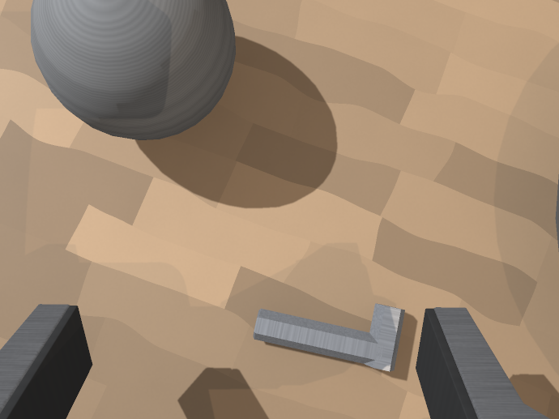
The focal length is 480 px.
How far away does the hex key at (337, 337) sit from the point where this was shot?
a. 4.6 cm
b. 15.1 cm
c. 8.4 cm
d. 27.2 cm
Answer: b
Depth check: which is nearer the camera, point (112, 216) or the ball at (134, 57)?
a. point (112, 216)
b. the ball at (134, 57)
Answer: b
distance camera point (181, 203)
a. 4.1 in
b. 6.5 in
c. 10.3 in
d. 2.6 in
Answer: b
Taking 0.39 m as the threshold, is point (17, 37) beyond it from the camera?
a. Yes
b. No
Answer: b
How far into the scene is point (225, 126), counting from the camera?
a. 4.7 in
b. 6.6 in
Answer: b
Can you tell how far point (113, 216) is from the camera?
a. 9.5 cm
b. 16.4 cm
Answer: b
